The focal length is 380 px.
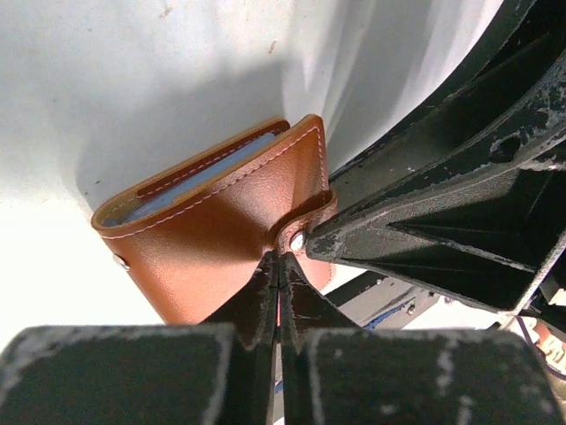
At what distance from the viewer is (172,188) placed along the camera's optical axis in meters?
0.121

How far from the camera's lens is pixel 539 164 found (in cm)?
10.4

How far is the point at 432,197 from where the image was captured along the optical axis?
122mm

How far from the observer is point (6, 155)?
91 millimetres

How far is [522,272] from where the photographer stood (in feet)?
0.426

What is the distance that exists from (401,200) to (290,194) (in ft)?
0.126

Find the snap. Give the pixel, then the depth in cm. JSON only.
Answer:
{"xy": [298, 241], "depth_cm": 14.8}

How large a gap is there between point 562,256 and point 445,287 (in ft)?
0.135

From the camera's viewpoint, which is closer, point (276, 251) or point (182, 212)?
point (182, 212)

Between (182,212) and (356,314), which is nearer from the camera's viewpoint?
(182,212)

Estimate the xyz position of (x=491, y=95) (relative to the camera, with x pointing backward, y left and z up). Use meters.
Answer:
(-0.134, -0.074, 0.042)

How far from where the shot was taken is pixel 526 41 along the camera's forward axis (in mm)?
125

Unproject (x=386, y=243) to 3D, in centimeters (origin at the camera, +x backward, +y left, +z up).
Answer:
(-14.5, -4.0, -1.2)

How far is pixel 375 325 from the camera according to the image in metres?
0.335

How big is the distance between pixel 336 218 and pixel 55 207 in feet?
0.302

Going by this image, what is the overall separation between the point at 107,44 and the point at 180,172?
4.2cm

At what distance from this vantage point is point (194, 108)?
0.116 metres

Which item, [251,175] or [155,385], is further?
[251,175]
